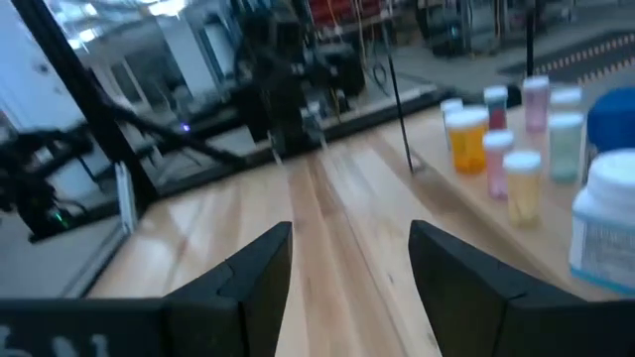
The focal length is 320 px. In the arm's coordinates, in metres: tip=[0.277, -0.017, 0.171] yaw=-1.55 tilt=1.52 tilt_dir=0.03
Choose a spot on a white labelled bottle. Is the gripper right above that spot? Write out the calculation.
White labelled bottle: pixel (606, 233)
Going straight down, the gripper lands: below the picture
Error right in the picture ≈ 0.136 m
Error up in the picture ≈ 0.066 m
Picture right, in the arm's axes = (cos(yaw), sin(yaw)) = (cos(-1.55), sin(-1.55)) = (0.021, -1.000)
Picture up, in the arm's axes = (-sin(yaw), cos(yaw)) = (1.000, 0.021)
Move = error right · picture right + error up · picture up = 0.136 · (0.021, -1.000) + 0.066 · (1.000, 0.021) = (0.069, -0.135) m
New position = tip + move = (0.277, -0.017) + (0.069, -0.135) = (0.346, -0.152) m
Length of the move = √(0.069² + (-0.135)²) = 0.152 m
Lined up (within 0.02 m)? 0.152 ≥ 0.02, so no
